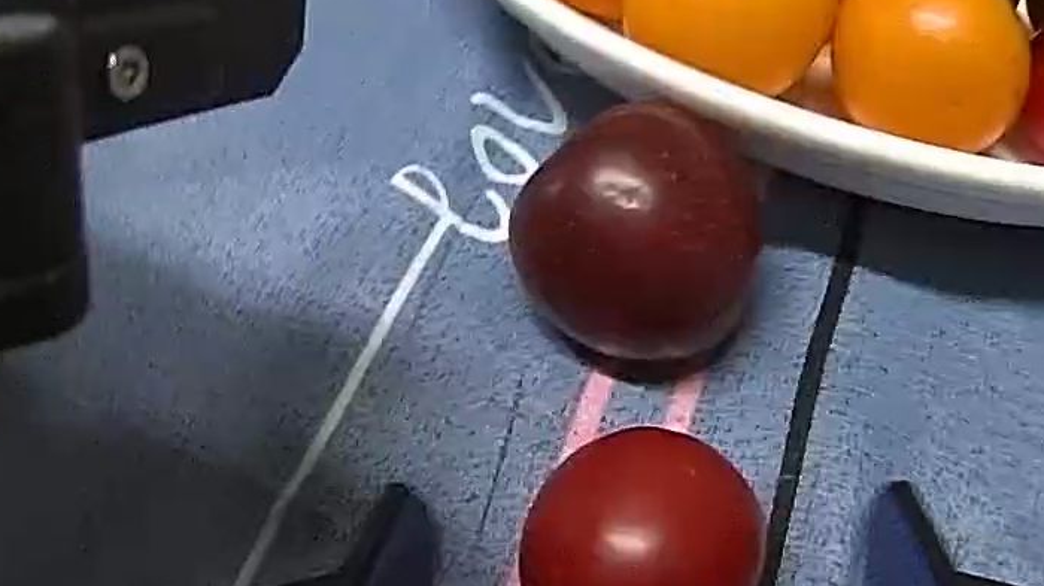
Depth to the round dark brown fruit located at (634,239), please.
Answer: 12.9 cm
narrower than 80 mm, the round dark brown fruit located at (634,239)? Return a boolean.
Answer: true
